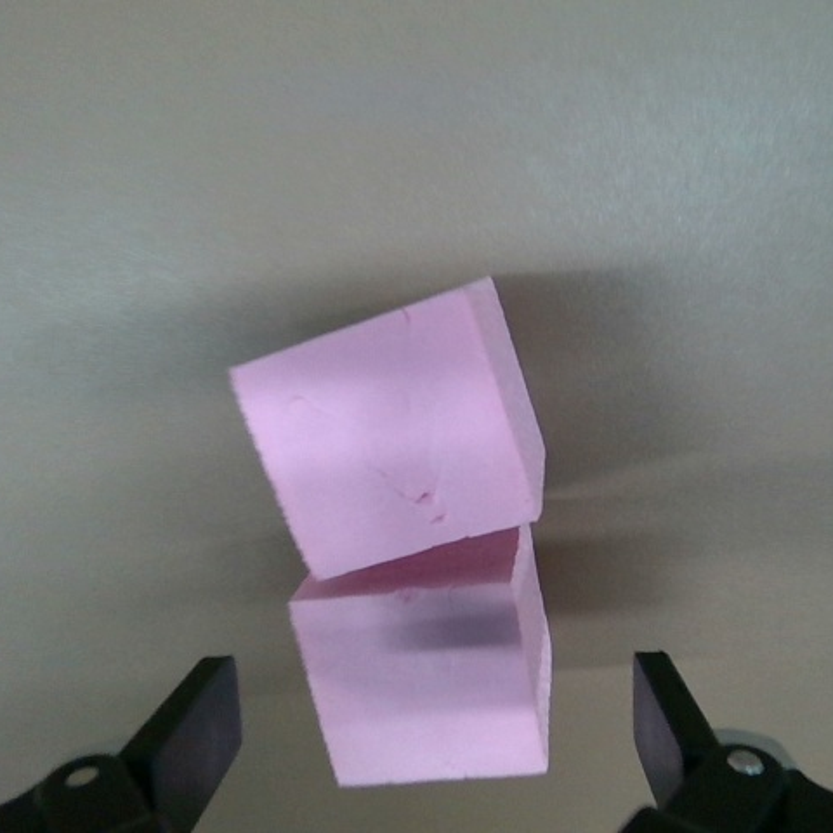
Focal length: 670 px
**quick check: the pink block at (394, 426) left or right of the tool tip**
left

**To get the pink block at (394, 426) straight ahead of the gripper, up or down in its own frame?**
up

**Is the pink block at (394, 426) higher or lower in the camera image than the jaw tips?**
higher

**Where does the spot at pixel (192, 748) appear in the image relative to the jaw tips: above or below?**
below

